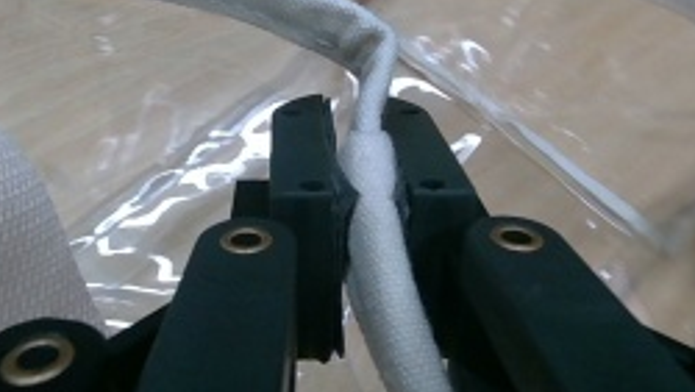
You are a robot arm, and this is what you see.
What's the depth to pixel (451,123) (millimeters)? The distance from the camera to pixel (451,123) is 324mm.
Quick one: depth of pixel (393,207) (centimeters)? The camera is separated from pixel (393,207) by 9.3cm.
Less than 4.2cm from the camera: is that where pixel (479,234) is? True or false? False.
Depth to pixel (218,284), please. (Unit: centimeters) Pixel (218,284) lies at roughly 7.0cm from the camera.
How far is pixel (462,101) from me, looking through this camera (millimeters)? Pixel (462,101) lies at roughly 331mm from the camera.
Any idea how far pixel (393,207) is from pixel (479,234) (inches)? distance from pixel (393,207) to pixel (479,234) is roughly 0.6in
